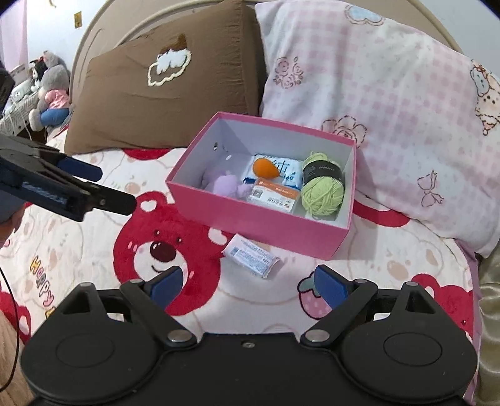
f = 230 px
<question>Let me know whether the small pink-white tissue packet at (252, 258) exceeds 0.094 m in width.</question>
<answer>No.</answer>
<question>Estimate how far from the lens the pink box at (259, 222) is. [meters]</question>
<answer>0.349</answer>
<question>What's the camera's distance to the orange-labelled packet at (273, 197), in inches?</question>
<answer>16.3</answer>
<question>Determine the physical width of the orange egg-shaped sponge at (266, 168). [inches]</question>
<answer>1.9</answer>
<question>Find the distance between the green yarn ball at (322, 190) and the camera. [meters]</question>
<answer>0.381</answer>
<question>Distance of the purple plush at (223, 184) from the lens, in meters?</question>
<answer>0.422</answer>
